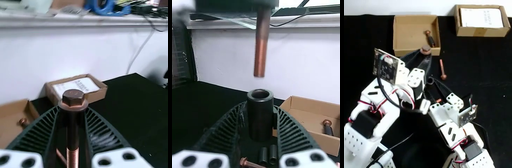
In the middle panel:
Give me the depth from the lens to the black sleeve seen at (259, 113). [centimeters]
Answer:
About 11.6 centimeters.
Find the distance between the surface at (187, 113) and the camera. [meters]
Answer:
About 0.497 meters.
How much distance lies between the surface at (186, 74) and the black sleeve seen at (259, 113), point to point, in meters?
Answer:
About 0.725 meters.
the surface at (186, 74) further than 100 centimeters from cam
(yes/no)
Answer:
No.
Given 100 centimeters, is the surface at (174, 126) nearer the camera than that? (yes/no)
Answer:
Yes.
